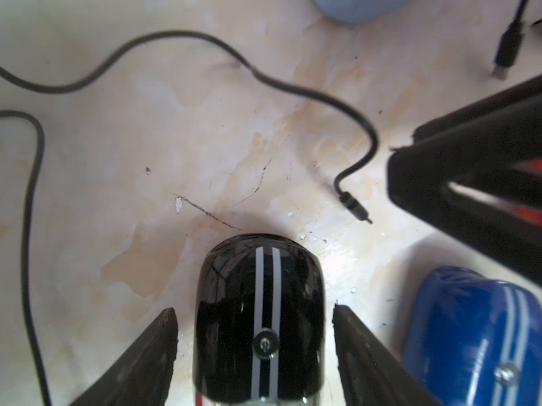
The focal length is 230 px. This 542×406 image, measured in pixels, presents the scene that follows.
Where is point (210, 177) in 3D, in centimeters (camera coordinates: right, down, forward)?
(-3.1, -1.2, 11.1)

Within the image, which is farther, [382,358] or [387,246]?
[387,246]

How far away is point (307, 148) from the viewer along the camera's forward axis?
119mm

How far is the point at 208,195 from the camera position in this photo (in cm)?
11.1

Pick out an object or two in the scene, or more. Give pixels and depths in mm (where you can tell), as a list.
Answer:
- blue shaver (473, 337): 108 mm
- worktop (121, 218): 104 mm
- black shaver (259, 327): 86 mm
- charging cable (171, 35)

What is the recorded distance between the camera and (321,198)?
122 millimetres

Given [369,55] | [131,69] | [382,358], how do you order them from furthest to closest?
[369,55] > [131,69] > [382,358]

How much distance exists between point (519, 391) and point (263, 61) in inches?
7.03

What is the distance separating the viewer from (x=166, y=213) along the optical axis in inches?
4.24

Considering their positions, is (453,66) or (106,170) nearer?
(106,170)

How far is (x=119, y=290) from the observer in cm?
10.6

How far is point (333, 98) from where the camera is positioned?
0.394 ft

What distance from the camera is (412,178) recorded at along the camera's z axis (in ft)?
0.218

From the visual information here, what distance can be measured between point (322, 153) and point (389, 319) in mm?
94

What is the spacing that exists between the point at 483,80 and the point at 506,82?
0.050 feet

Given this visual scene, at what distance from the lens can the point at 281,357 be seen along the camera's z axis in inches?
3.46

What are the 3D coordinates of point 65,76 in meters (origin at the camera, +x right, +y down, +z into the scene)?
(-0.096, -0.055, 0.096)

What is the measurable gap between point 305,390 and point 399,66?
151mm
